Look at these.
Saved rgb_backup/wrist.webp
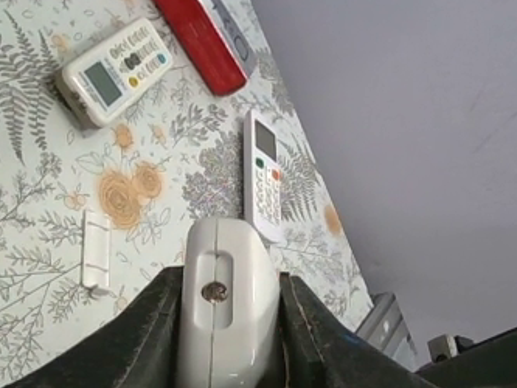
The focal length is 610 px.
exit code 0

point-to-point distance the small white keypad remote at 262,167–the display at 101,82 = 0.210 m
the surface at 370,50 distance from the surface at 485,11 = 0.136 m
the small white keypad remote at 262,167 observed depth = 0.598 m
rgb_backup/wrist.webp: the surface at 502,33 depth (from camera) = 0.693 m
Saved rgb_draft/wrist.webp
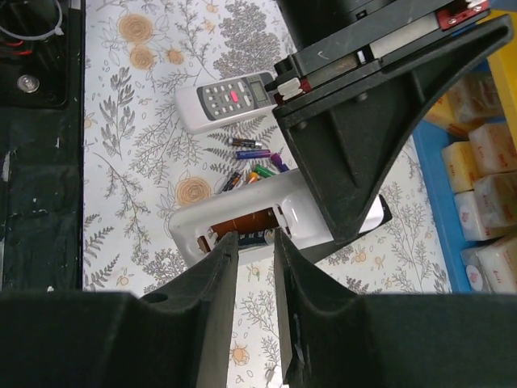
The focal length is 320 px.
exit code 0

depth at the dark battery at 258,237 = 0.198 m
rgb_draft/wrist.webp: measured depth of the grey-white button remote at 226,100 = 0.378 m
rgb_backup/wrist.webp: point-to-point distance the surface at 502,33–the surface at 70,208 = 0.530 m
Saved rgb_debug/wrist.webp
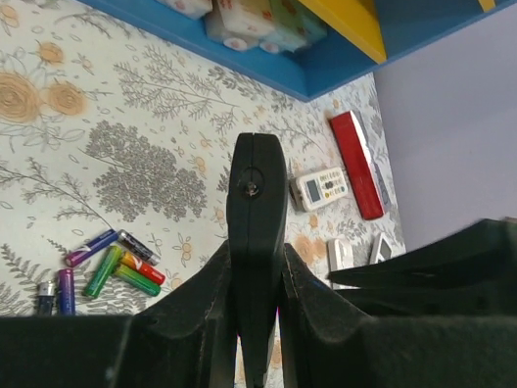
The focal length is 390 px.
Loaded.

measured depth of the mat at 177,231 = 0.365 m
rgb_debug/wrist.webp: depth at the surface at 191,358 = 0.048 m
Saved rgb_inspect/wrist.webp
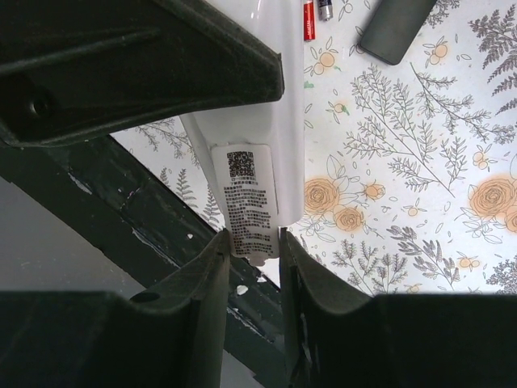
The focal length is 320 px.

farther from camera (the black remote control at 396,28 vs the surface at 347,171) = The surface at 347,171
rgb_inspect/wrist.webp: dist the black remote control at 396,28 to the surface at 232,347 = 0.397 m
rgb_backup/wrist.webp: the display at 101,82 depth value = 0.432 m
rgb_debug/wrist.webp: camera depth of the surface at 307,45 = 0.594 m
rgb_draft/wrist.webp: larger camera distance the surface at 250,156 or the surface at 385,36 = The surface at 250,156
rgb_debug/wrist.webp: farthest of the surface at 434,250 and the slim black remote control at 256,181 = The surface at 434,250
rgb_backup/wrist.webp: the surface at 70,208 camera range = 0.398 m
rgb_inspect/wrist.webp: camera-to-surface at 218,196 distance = 0.140 m
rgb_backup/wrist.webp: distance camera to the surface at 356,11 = 0.756 m
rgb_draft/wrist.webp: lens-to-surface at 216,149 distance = 0.381 m
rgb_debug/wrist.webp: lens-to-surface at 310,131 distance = 0.610 m
